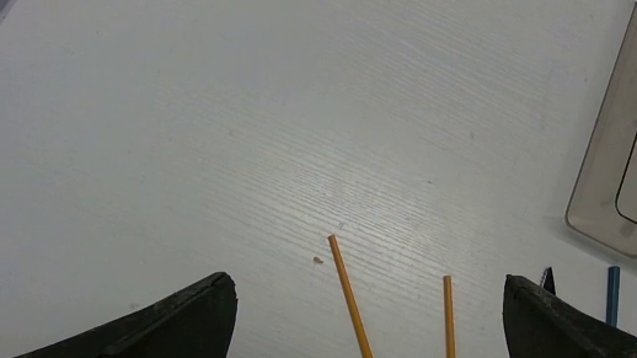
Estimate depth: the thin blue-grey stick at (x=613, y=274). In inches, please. 15.1
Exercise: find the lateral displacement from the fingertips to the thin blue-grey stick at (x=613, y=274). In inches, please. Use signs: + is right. +7.4
